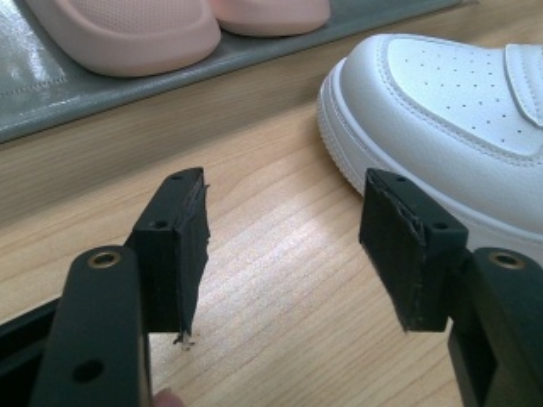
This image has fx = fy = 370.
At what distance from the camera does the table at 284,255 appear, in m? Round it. 0.17 m
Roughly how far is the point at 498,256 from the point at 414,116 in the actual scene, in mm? 97 mm
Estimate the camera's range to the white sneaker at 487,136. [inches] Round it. 6 in
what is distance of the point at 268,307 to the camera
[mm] 151 mm
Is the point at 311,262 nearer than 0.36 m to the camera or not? yep
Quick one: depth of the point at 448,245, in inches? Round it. 3 in
